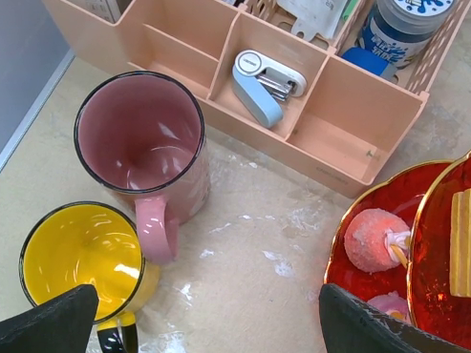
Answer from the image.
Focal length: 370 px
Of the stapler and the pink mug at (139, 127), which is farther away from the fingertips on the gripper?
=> The stapler
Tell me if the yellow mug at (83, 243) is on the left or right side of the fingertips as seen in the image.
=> Left
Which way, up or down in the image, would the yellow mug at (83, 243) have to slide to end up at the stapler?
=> Up
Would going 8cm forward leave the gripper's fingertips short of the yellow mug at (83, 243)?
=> Yes
